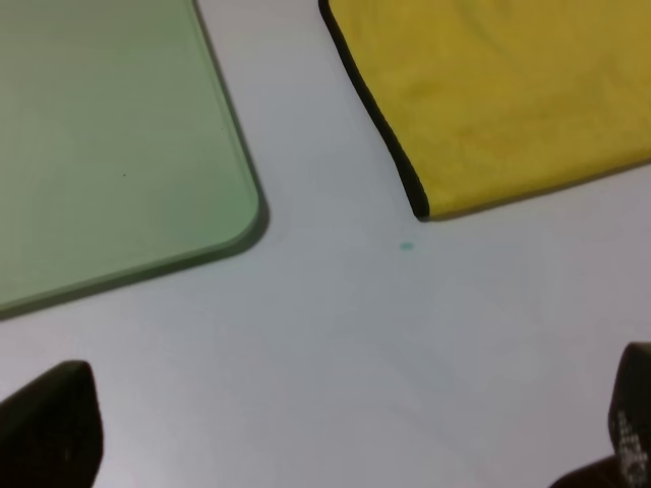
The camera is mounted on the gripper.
- Side offset from my fingertips to the tray near 103,142, in mm? Number only. Count right as positive.
= -156
- Determine the axial distance between the fingertips and the tray near 103,142. Measure in mm. Number only.
= 314
